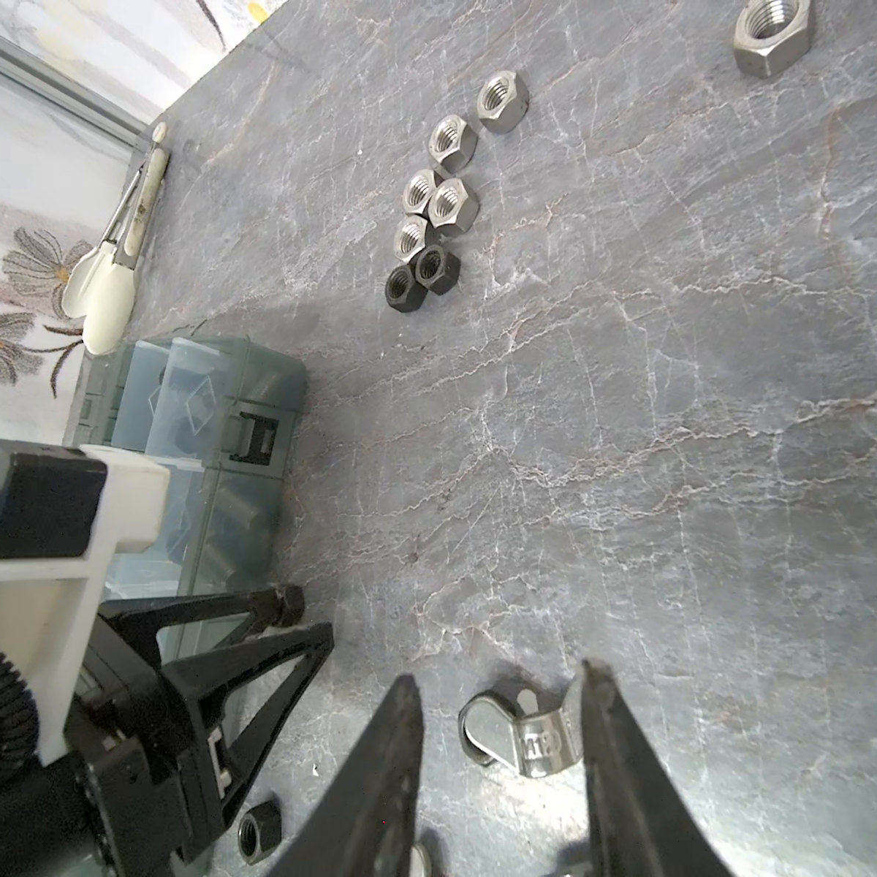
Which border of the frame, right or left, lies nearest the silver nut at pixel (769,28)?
Right
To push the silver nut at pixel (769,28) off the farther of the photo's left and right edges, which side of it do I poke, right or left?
Right
